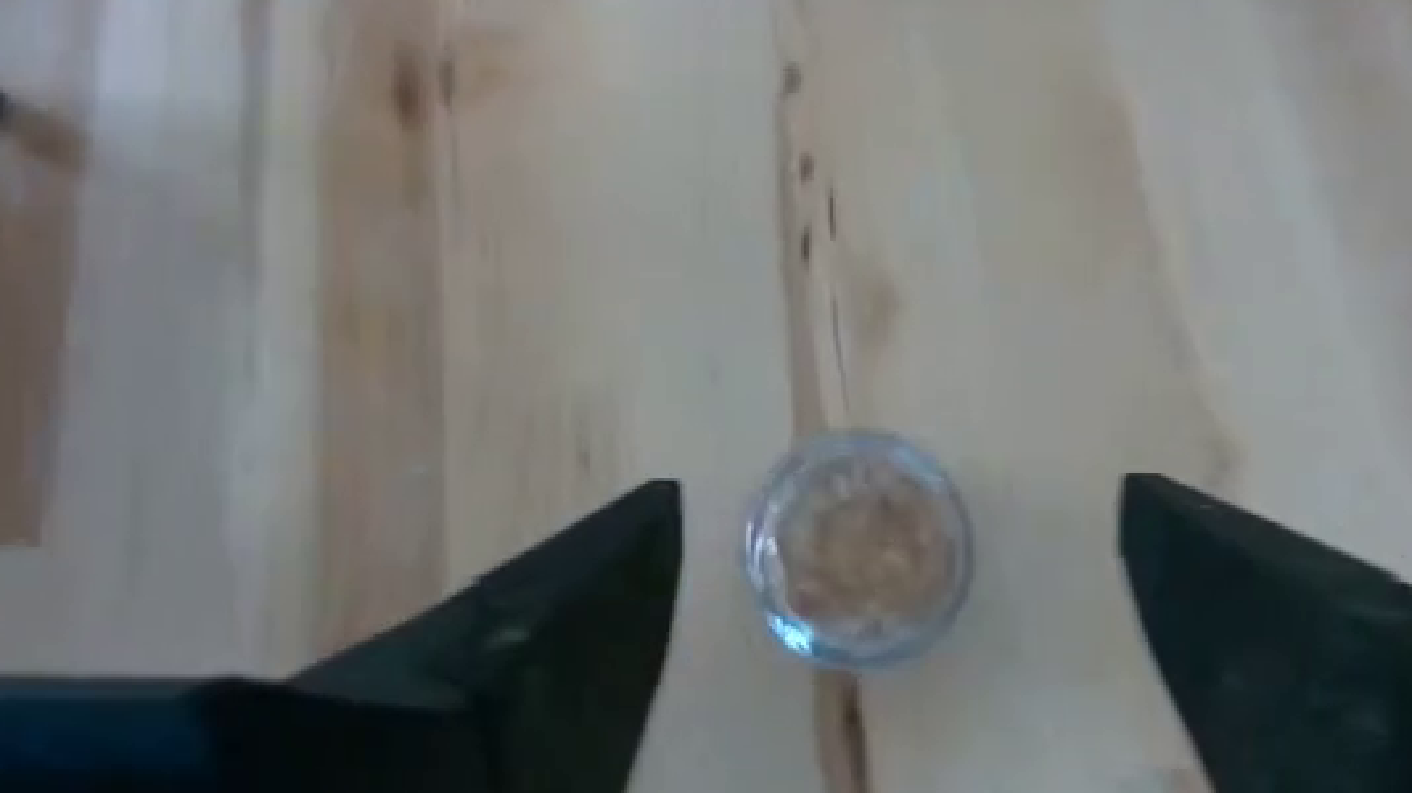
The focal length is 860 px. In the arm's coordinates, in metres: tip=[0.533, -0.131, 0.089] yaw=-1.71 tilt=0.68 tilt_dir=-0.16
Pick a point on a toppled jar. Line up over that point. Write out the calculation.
Toppled jar: at (858, 540)
Where the gripper would land: (853, 575)
Gap right in the image ≈ 0.002 m
Gap up in the image ≈ 0.007 m
Image right, in the arm's axes = (cos(yaw), sin(yaw)) = (cos(-1.71), sin(-1.71)) = (-0.139, -0.990)
Image up, in the arm's axes = (-sin(yaw), cos(yaw)) = (0.990, -0.139)
Move = gap right · image right + gap up · image up = 0.002 · (-0.139, -0.990) + 0.007 · (0.990, -0.139) = (0.007, -0.003) m
New position = tip + move = (0.533, -0.131) + (0.007, -0.003) = (0.540, -0.134) m
Distance to move = √(0.007² + (-0.003)²) = 0.008 m
Lined up before moving (within 0.02 m)? 0.008 < 0.02, so yes
